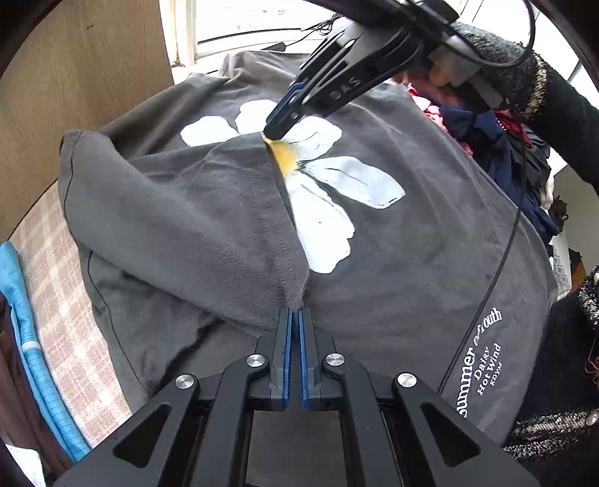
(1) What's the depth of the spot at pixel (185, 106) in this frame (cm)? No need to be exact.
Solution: 21cm
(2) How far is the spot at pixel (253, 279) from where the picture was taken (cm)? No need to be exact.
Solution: 14cm
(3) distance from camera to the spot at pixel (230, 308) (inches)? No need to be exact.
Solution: 5in
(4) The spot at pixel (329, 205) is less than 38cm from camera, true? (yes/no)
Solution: yes
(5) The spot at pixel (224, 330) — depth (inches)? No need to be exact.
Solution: 5in
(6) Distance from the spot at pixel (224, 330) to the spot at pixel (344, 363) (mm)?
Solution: 89mm
